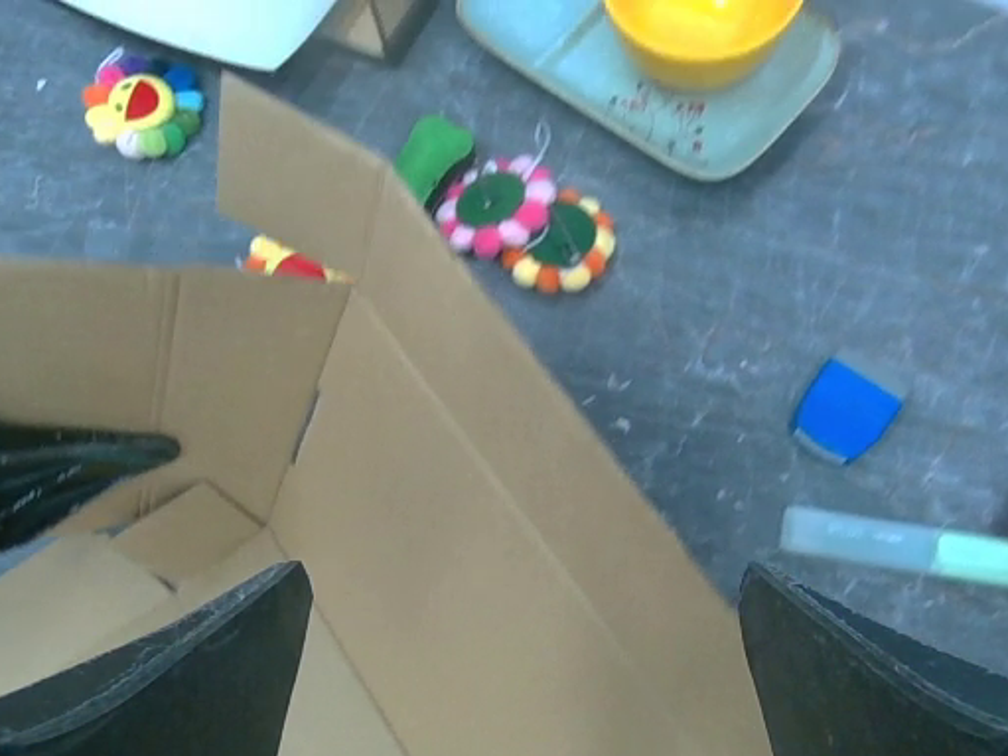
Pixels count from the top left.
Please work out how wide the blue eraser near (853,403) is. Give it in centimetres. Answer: 4.4cm
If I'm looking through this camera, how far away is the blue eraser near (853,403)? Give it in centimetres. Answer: 39.1cm
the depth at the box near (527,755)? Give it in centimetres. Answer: 30.0cm
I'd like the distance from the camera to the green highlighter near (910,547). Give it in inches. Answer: 14.8in
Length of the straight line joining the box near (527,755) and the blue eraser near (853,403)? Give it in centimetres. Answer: 23.8cm
